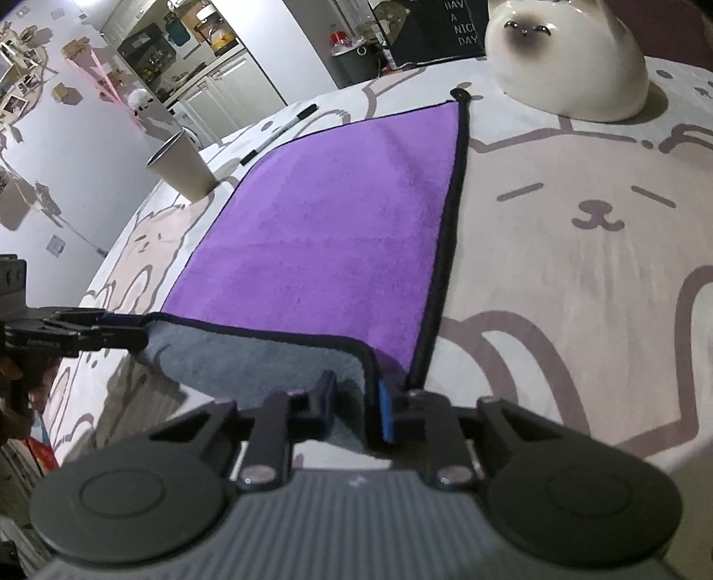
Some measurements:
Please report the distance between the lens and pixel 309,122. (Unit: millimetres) roughly 429 mm
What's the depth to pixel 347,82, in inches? roughly 72.8 in
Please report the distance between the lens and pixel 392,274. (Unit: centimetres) roughly 20.4 cm
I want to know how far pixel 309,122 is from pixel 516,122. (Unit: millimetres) roughly 304 mm
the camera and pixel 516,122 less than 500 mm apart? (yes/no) yes
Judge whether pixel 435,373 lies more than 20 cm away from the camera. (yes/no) no
